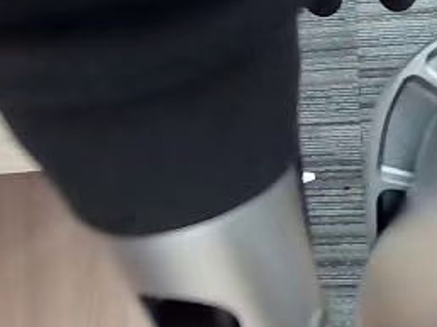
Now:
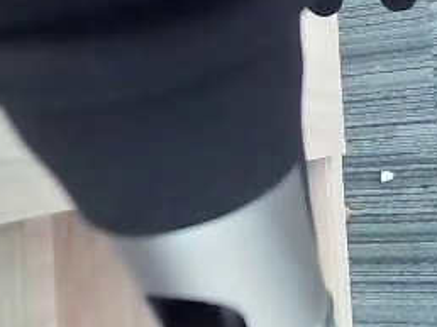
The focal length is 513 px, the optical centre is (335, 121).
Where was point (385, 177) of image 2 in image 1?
[306, 177]
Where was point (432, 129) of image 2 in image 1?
[355, 131]
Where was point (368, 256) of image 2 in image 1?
hidden
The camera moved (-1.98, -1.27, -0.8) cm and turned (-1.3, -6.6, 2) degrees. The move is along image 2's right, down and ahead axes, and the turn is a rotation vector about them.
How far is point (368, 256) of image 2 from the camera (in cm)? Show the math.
Same point in image 1: hidden, so can't triangulate
Estimated depth: about 60.1 cm
